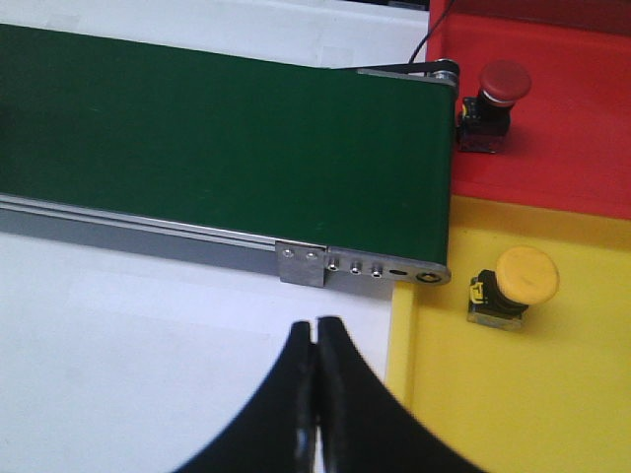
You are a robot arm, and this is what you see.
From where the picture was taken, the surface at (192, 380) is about 34 centimetres away.
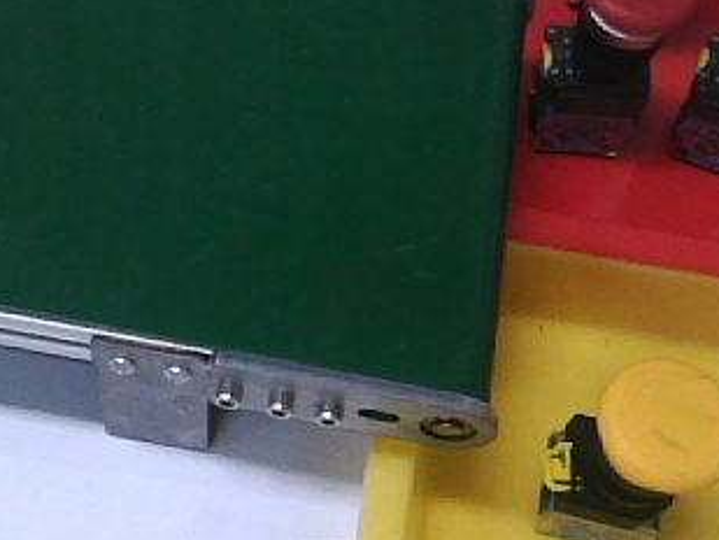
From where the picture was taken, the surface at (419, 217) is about 34 centimetres away.
